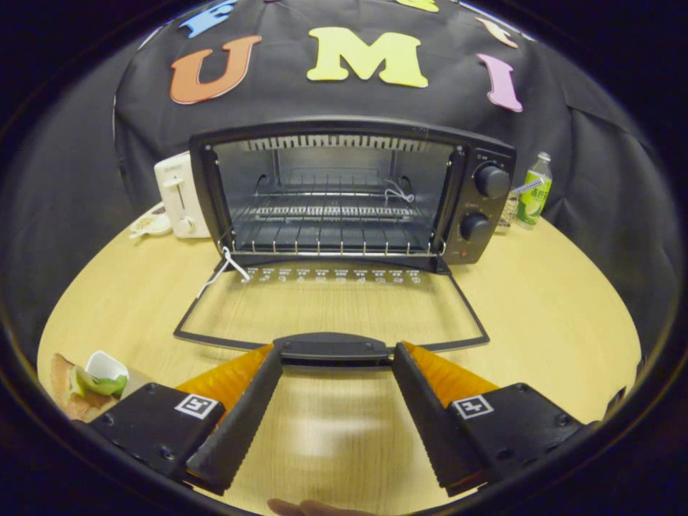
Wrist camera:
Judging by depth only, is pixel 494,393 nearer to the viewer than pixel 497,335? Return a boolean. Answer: True
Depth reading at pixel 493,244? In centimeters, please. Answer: 34.6
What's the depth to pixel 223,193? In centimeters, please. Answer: 22.2
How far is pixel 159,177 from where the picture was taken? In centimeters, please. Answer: 25.6
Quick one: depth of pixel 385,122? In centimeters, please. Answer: 16.9
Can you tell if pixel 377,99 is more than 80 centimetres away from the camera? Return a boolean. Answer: False
